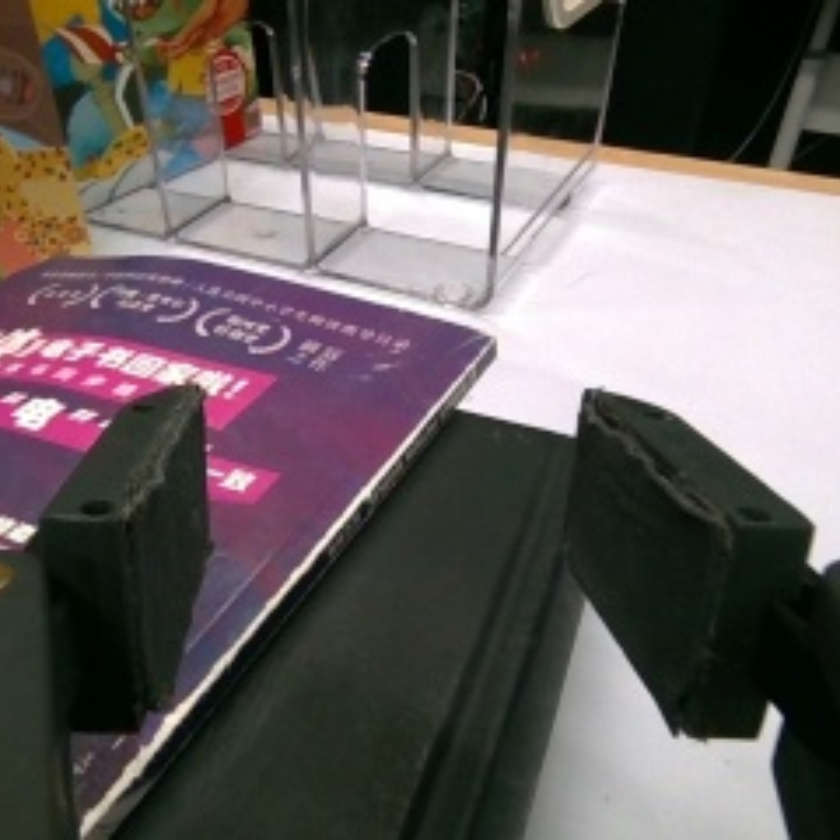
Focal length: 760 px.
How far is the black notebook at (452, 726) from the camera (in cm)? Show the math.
Actual size ≈ 5.3 cm
Edge pixels: (301, 603), (534, 793)
Apparent size = sqrt((534 - 301)^2 + (793 - 603)^2) = 301 px
Distance from the camera = focal length * actual size / apparent size = 760 * 5.3 / 301 = 13.4 cm
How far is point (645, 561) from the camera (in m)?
0.09
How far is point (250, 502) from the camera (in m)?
0.16
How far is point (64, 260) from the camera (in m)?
0.27
